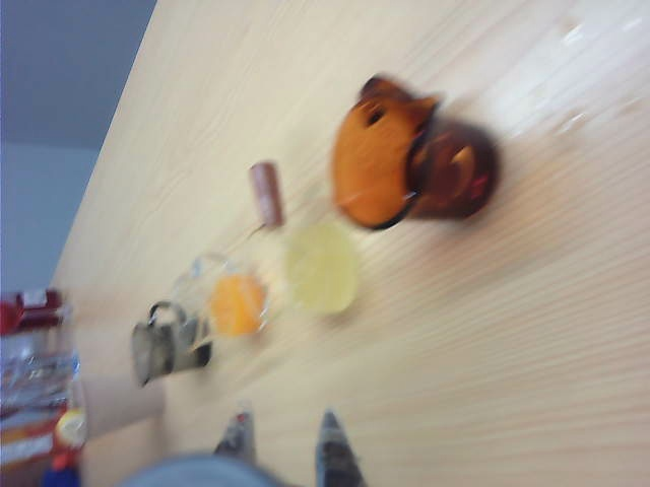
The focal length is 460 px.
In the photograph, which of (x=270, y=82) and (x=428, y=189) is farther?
(x=270, y=82)

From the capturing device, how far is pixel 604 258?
18.7 centimetres

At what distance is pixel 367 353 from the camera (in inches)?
11.62

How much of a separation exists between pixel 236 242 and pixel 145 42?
0.35 metres

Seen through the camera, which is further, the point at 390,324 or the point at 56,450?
the point at 56,450

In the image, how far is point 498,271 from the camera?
22.3 cm

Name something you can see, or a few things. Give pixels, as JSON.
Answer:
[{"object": "scoop", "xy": [194, 473]}]

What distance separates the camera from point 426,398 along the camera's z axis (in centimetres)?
25.9

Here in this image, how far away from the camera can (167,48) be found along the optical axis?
21.54 inches

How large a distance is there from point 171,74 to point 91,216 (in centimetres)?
43.4

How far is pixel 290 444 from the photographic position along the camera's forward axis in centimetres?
36.4

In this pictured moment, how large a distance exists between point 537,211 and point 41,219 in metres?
2.55

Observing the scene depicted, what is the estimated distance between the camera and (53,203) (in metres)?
2.35

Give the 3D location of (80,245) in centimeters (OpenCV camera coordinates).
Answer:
(-50.3, 0.6, 93.4)

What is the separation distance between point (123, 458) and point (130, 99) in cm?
54.7

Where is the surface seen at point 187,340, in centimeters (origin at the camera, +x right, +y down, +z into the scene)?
(-14.2, 9.8, 46.0)

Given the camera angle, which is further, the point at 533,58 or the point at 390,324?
the point at 390,324

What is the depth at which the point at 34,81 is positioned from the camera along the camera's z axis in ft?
6.73
